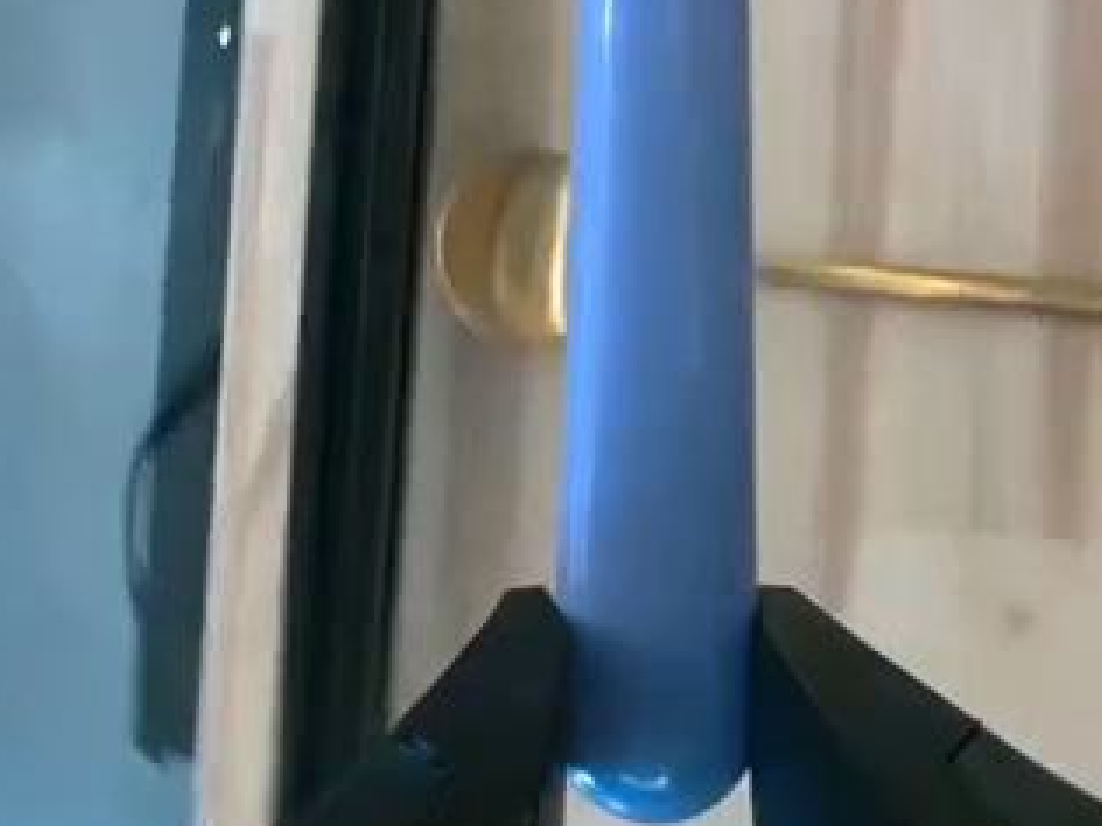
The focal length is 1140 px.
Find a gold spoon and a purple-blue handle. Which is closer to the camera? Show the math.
Gold spoon: pixel (505, 218), depth ≈ 22.1 cm
Purple-blue handle: pixel (659, 463), depth ≈ 9.1 cm
Depths: 9.1 < 22.1
Closer: purple-blue handle
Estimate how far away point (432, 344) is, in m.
0.238
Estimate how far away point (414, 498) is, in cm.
24.0
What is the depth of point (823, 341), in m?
0.224
